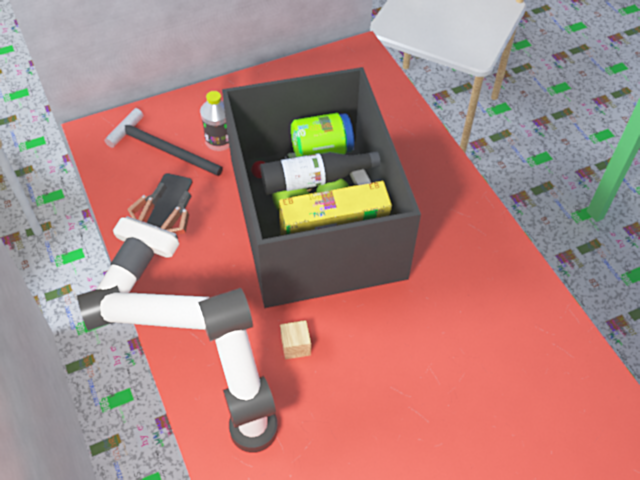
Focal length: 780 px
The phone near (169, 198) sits 1.69 m from the camera.
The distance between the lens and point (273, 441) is 1.38 m.
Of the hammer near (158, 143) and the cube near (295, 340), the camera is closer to the cube.
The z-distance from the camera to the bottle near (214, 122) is 1.71 m.
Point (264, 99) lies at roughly 1.63 m from the camera.
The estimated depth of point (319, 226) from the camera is 1.50 m.
